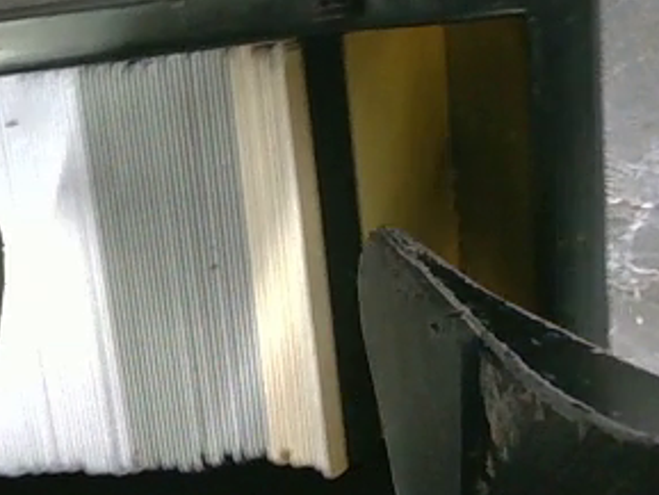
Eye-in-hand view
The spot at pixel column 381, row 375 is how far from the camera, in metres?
0.141 metres
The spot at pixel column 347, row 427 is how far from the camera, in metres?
0.186 metres
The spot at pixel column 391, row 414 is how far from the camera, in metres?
0.135 metres
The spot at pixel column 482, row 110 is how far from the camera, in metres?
0.157 metres
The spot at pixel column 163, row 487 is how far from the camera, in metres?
0.188 metres
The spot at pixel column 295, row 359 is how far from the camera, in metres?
0.178 metres
